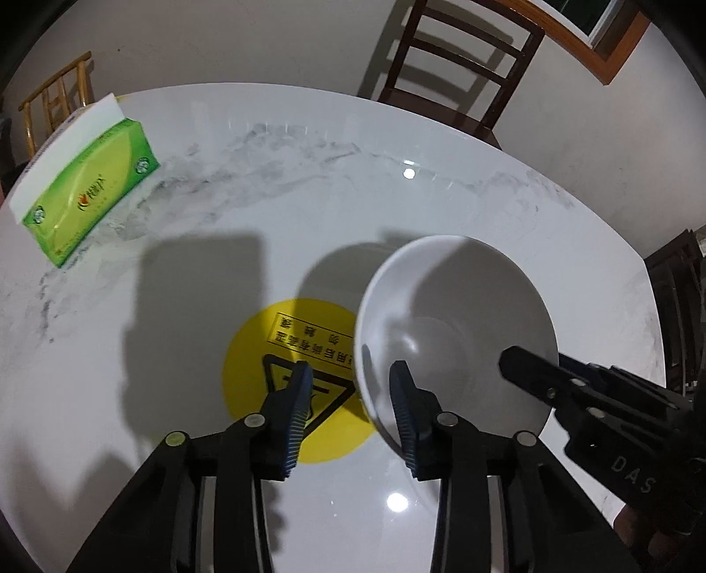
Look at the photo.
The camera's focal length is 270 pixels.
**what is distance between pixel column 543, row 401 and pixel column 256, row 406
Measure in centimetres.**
About 15.1 cm

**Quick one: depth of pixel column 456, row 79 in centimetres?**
About 60.2 cm

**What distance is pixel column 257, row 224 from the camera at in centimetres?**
About 18.0 cm

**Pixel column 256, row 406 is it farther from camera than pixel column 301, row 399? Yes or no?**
Yes

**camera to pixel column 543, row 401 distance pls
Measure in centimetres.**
About 9.9 cm

